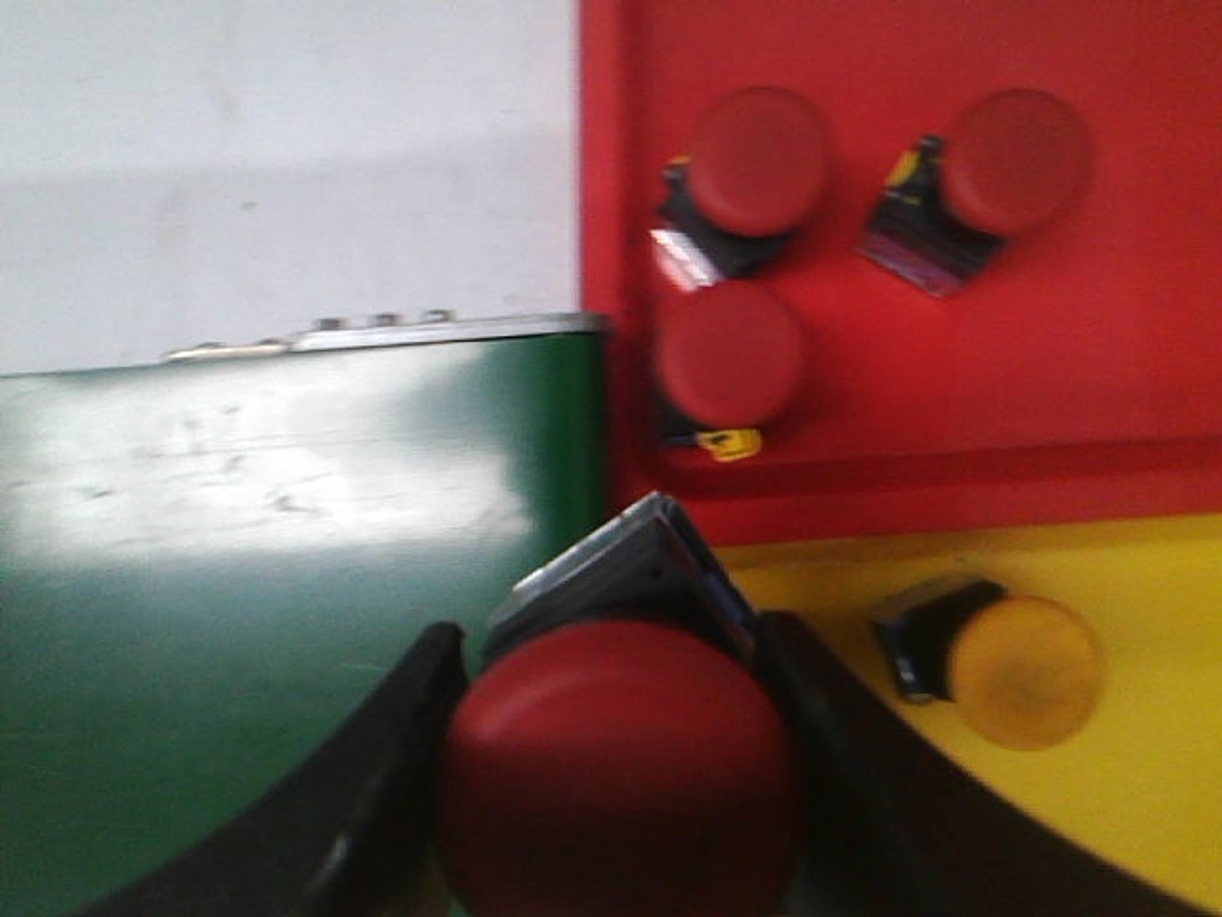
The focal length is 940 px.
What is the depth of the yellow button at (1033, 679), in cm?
22.7
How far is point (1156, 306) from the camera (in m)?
0.314
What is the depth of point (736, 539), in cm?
27.7
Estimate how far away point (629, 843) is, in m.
0.083
